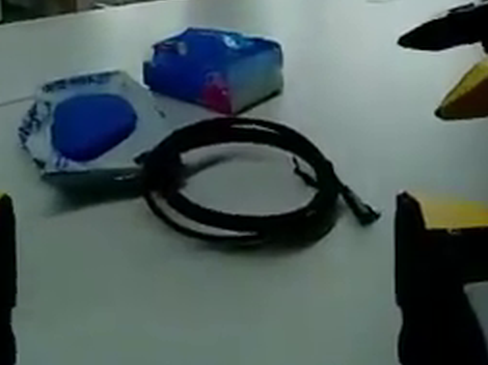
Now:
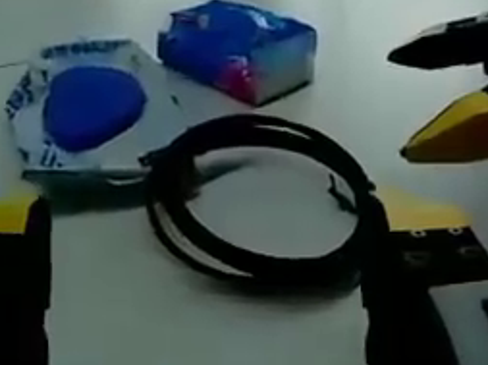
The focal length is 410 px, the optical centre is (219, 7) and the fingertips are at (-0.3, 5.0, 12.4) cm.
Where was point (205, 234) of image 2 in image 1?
[194, 207]
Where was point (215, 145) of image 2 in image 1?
[197, 144]
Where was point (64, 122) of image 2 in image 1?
[70, 139]
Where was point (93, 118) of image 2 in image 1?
[94, 134]
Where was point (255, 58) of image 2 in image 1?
[228, 75]
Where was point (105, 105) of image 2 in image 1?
[103, 123]
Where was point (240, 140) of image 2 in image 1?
[218, 138]
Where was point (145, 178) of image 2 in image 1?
[140, 172]
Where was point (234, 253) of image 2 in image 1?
[217, 217]
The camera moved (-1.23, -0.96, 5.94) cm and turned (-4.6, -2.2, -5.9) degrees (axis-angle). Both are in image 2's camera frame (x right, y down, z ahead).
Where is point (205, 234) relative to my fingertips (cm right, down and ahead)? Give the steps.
Same point in image 1: (194, 207)
Lens distortion: too large to triangulate
Estimated depth ≈ 16.9 cm
Right of the camera ≈ -0.6 cm
Down from the camera ≈ 10.5 cm
From the fingertips = (right, down, depth) - fingertips = (-0.6, 10.5, 16.9) - (-0.3, 5.0, 12.4) = (-0.3, 5.5, 4.5) cm
Between the fingers? no
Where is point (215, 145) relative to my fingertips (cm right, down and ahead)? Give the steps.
Same point in image 1: (197, 144)
Lens distortion: small
With the camera's turn undone = (197, 144) rotated by (4.6, 2.2, 5.9) degrees = (201, 106)
Disparity in y = 106 - 145 = -39 px
Pixels from centre = 106 - 7 = 99 px
Depth = (focal length * move down - pixels from centre * move ahead) / disparity = (410 * (-0.96) - 99 * 5.94) / (-39) = (-393.6 - 588.06) / (-39) = -981.66 / (-39) = 25.2 cm
Right of the camera ≈ -0.3 cm
Down from the camera ≈ 8.9 cm
From the fingertips = (right, down, depth) - fingertips = (-0.3, 8.9, 25.2) - (-0.3, 5.0, 12.4) = (0.0, 3.9, 12.8) cm
Between the fingers? no
